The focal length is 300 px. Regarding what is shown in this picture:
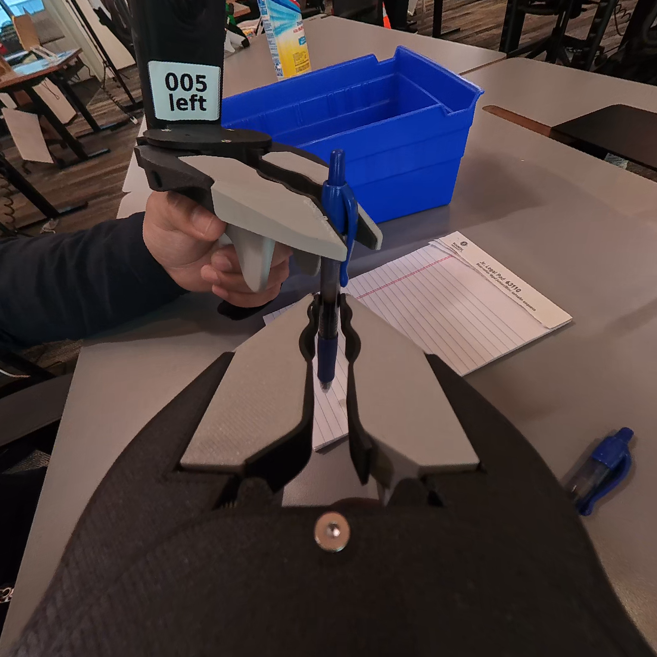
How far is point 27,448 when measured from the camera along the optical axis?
1084 millimetres

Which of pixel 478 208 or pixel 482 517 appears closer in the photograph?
pixel 482 517

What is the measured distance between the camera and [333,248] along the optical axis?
112 mm

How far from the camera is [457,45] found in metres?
0.66

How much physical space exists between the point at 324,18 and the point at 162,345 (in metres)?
1.57

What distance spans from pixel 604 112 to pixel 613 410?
1.367ft

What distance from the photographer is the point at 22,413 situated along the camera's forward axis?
46.8 cm

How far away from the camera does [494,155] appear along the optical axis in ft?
1.20

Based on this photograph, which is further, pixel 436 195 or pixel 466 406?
pixel 436 195

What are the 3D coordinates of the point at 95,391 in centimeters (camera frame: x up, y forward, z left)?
(-5.5, 26.7, 20.5)

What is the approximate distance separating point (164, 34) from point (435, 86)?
267 mm

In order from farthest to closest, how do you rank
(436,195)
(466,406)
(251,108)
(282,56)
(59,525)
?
(282,56) → (251,108) → (436,195) → (59,525) → (466,406)

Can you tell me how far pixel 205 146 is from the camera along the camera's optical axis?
162mm

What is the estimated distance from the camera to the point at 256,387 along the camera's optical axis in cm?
8.3

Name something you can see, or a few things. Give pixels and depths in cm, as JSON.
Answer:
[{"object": "blue bin", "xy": [399, 152], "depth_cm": 26.4}, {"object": "white lined notepad", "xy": [457, 307], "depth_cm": 24.2}, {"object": "blue click pen", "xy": [326, 354], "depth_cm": 15.6}, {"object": "wipes canister", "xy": [283, 24], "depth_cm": 62.6}]

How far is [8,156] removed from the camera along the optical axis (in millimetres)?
3674

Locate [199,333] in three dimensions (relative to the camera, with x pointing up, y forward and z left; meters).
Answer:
(-0.004, 0.284, 0.122)

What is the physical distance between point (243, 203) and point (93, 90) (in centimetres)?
667.7
